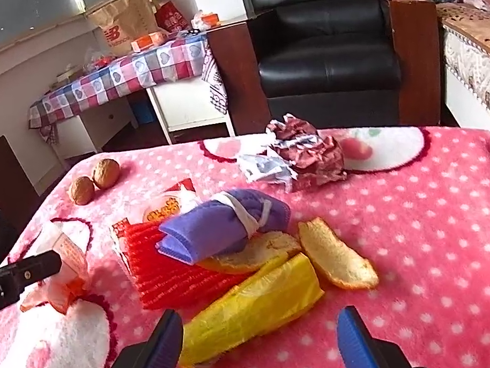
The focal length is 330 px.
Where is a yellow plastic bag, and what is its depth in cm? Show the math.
Position in the image: (281, 292)
Endpoints: (230, 289), (259, 335)
Size in the image = √((259 − 230)² + (335 − 289)²) = 54 px
Actual size ≈ 3.1 cm
Distance = focal length × actual size / size in the image = 330 × 3.1 / 54 = 18.9 cm
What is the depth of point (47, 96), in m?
1.52
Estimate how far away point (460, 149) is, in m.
0.26
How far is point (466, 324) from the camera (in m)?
0.15
